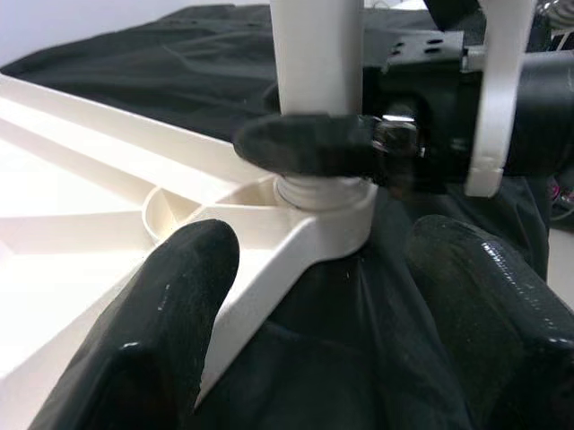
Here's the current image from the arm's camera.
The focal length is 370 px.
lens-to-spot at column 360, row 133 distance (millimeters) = 133
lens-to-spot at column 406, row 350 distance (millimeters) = 153
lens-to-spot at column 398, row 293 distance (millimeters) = 181
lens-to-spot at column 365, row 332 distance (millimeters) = 164
